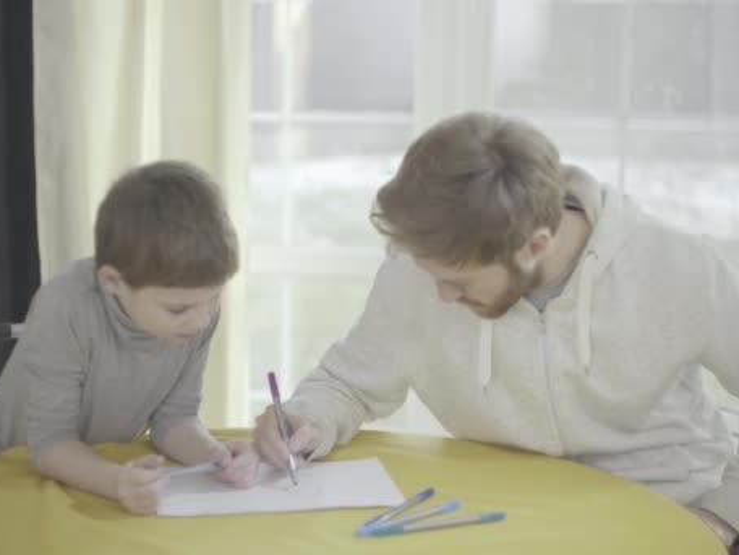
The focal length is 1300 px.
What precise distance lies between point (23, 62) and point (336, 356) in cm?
169

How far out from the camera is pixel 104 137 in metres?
3.25

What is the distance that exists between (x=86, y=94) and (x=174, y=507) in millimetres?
1794

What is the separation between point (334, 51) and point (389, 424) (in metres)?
0.97

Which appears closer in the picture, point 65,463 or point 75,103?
point 65,463

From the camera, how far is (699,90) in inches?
123

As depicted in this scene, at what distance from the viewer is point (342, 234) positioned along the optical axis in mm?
3405

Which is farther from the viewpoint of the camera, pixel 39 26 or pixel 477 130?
pixel 39 26

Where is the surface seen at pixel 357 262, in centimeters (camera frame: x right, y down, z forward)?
(-3, -4, 339)

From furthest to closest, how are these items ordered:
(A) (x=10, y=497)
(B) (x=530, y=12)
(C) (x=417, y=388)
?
1. (B) (x=530, y=12)
2. (C) (x=417, y=388)
3. (A) (x=10, y=497)

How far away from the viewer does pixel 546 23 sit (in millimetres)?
3160

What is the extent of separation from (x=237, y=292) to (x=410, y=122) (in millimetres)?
618

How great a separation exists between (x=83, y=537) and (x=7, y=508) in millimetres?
152

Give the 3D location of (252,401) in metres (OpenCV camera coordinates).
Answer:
(-0.32, 0.33, 3.51)

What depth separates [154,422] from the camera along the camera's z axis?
2005mm

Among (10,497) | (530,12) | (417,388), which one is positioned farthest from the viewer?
(530,12)

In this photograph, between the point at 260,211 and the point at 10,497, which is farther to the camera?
the point at 260,211

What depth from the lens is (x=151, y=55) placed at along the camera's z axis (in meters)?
3.26

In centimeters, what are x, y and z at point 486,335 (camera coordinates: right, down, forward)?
(17, 8, 191)

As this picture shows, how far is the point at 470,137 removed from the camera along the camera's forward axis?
1.74 m

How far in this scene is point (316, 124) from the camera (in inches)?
132

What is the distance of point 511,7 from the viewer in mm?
3187

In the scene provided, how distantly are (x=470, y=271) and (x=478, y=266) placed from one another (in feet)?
0.05
